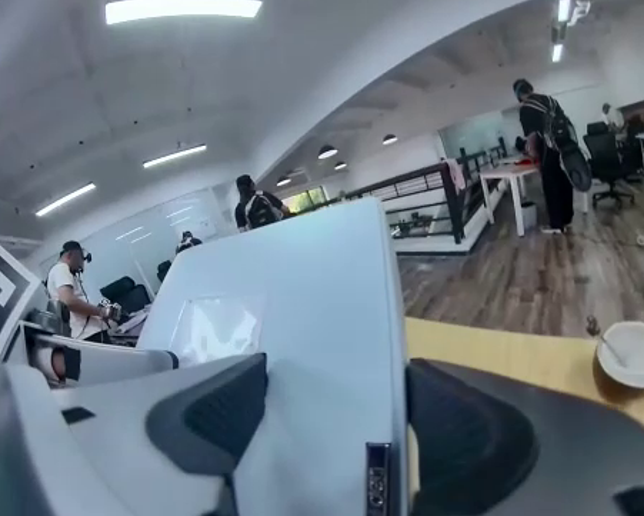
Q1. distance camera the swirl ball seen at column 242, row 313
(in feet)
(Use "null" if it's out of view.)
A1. null

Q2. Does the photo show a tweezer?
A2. No

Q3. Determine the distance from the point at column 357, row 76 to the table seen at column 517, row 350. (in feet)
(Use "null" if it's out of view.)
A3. 9.9 ft

